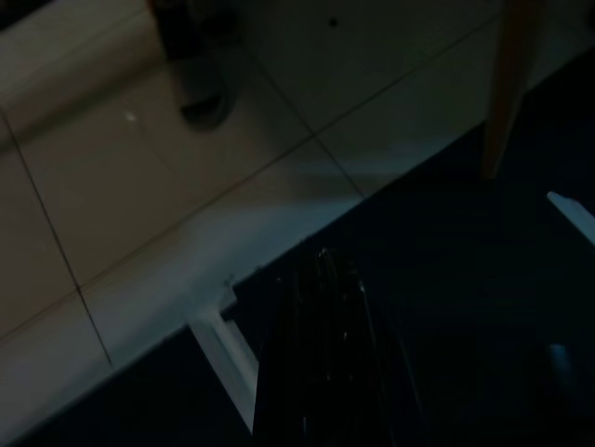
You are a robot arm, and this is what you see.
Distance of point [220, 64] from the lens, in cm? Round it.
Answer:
I'd say 87 centimeters.
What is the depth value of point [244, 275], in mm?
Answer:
676 millimeters.
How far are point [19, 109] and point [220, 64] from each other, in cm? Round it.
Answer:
50 centimeters or so.
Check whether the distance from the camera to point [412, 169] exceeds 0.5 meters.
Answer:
Yes.
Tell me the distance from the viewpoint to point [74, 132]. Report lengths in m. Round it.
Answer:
Point [74, 132] sits about 0.85 meters away.
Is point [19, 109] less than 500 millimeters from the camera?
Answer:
No.
